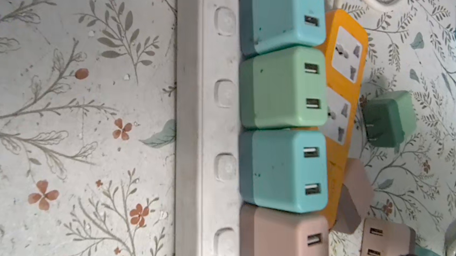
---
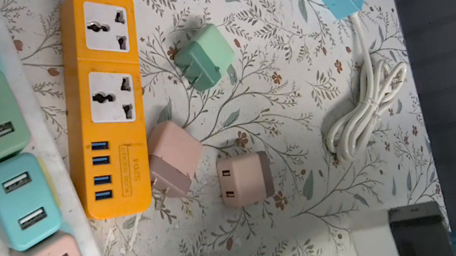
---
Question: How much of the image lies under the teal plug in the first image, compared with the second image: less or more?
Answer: Less.

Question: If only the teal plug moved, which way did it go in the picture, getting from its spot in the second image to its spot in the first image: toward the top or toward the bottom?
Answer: Toward the bottom.

